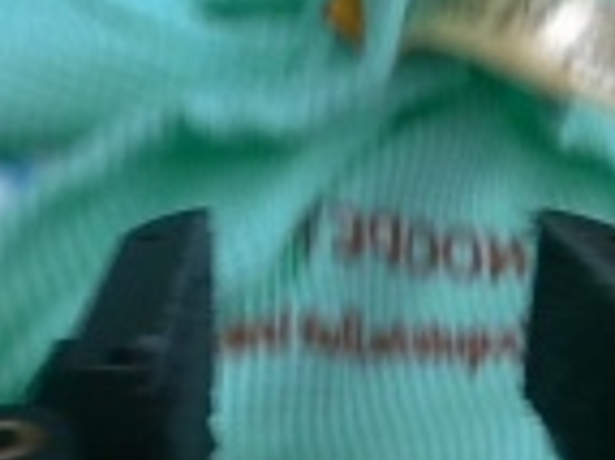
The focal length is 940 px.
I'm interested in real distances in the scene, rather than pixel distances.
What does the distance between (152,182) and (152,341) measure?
0.06 metres

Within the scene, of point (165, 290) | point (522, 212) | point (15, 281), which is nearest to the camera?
point (165, 290)

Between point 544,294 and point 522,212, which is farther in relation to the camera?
point 522,212

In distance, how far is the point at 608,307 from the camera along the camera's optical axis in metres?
0.08

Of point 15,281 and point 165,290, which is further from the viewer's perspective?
point 15,281

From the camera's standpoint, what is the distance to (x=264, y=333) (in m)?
0.15

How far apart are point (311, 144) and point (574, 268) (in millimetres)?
66

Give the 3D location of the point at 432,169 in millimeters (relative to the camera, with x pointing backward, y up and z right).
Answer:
(-169, 11, 22)

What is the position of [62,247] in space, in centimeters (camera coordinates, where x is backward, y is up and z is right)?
(-12.5, -0.2, -3.3)

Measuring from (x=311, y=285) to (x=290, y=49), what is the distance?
4.0 cm

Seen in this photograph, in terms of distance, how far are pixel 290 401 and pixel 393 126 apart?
52 mm

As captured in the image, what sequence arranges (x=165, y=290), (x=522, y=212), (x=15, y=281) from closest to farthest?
(x=165, y=290) < (x=15, y=281) < (x=522, y=212)

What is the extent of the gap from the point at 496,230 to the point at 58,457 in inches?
4.63

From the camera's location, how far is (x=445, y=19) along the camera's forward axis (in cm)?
13.9

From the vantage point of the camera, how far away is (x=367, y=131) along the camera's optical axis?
0.16 m

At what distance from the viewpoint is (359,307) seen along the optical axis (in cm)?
15.9

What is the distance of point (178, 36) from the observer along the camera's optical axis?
0.15 meters

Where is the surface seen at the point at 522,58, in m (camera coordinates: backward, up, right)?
(-0.135, 0.025, 0.031)

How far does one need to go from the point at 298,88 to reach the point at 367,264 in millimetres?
34

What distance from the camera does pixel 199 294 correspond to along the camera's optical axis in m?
0.09

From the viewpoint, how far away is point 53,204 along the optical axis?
4.83 inches

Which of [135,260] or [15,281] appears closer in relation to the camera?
[135,260]

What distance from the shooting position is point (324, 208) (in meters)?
0.16
